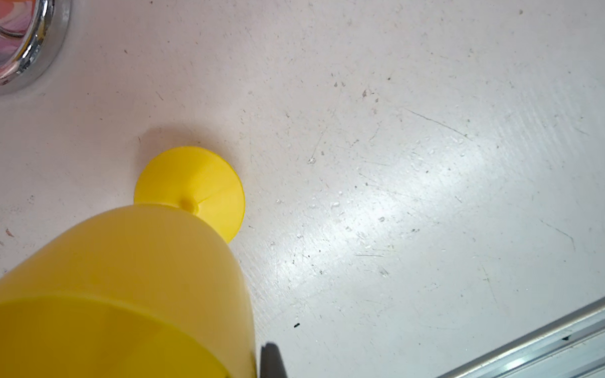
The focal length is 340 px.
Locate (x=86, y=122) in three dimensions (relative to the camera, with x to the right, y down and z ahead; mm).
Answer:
(-163, -47, 227)

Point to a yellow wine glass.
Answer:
[128, 298]

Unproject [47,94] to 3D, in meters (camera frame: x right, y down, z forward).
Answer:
(-0.190, -0.066, 0.220)

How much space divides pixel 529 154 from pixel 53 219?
36.0cm

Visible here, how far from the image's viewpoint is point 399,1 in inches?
8.88

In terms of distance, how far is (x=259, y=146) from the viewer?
24.3 centimetres

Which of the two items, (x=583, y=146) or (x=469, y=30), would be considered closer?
(x=469, y=30)

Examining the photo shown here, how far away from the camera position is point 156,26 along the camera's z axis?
0.215 meters

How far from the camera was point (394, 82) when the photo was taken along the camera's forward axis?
23.9 cm

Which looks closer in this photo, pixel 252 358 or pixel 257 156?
pixel 252 358

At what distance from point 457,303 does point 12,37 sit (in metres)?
0.372

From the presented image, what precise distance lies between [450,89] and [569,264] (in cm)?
15.4

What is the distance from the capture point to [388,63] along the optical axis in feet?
0.771

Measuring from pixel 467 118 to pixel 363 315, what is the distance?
15.9 centimetres

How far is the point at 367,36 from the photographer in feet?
0.753

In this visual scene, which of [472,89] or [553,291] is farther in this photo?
[553,291]

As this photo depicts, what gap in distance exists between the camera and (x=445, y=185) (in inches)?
10.27

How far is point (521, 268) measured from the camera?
282 mm
